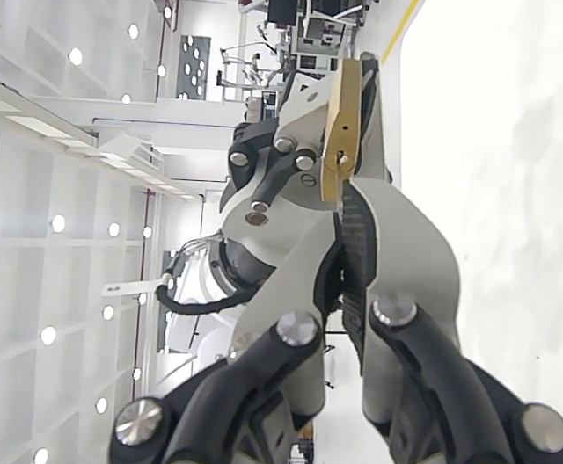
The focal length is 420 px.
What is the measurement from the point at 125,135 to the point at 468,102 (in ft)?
16.14

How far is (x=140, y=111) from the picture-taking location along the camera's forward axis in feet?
15.68

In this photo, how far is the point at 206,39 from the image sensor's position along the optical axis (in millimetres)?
6529

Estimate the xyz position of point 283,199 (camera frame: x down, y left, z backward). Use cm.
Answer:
(-1.6, -0.2, -20.2)

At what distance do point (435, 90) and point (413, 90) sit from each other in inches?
3.95

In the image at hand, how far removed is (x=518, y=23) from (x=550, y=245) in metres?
0.18

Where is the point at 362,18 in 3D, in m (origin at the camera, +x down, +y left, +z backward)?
(-2.304, -0.878, -4.329)

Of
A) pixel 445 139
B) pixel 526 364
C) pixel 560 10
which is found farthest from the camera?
pixel 445 139

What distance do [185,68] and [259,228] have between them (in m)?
7.00

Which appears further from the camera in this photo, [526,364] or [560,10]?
[526,364]

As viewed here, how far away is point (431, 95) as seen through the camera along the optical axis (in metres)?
0.52

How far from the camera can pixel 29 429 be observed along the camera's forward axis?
4.55m

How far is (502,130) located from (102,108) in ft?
16.48

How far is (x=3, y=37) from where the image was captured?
3.88 meters

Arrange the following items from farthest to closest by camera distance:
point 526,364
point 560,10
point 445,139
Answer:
point 445,139, point 526,364, point 560,10

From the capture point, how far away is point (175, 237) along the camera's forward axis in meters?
6.87

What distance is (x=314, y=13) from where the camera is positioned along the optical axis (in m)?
4.12

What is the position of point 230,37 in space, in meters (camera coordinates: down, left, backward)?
(-3.069, 0.783, -6.524)

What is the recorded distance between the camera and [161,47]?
6.53 m

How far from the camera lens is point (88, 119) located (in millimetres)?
4666

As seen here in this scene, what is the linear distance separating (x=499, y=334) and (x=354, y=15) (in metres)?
4.64
